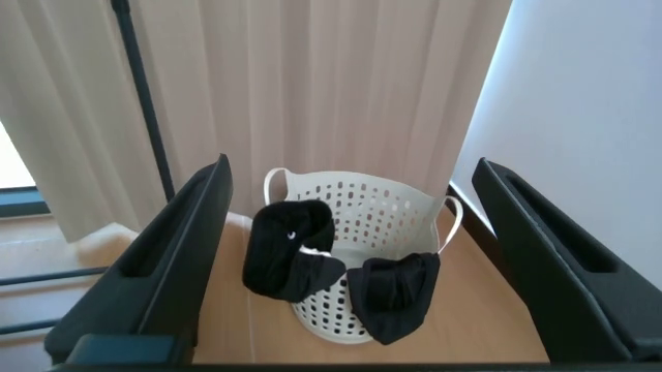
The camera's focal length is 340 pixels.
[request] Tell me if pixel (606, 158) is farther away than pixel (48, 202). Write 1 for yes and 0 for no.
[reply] 0
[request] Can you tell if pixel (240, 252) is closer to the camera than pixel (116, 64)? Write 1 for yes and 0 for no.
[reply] 0
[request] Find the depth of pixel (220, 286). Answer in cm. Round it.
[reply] 102 centimetres
